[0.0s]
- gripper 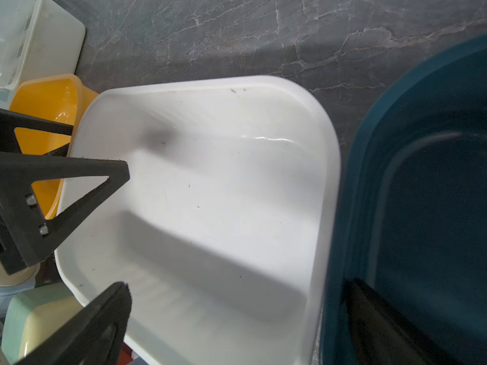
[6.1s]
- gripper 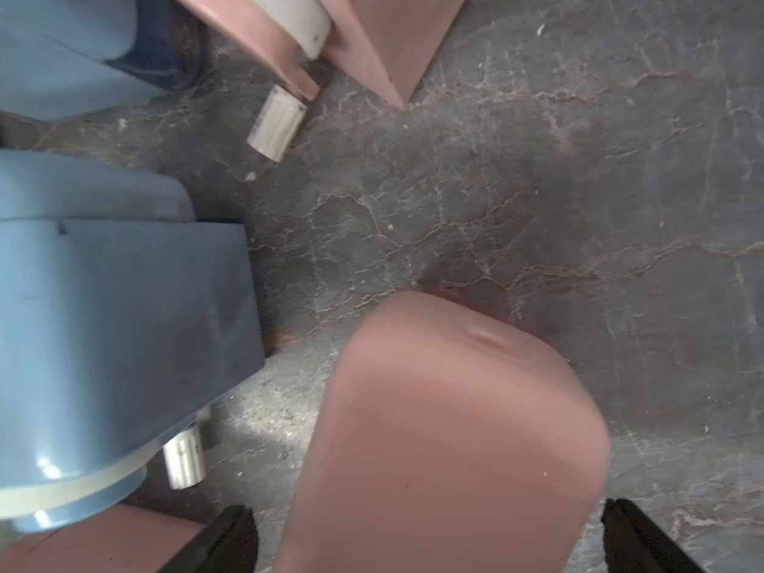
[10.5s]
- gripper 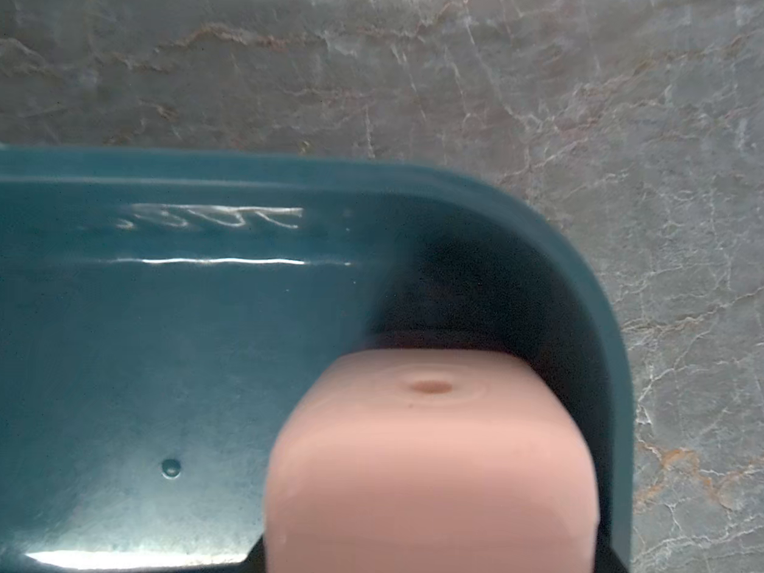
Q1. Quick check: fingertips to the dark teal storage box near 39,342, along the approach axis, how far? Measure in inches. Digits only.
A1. 1.9

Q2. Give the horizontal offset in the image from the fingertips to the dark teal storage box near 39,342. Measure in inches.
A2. 4.9 left

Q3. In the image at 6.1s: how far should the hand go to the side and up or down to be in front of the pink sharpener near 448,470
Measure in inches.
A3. 0.2 right; 1.0 up

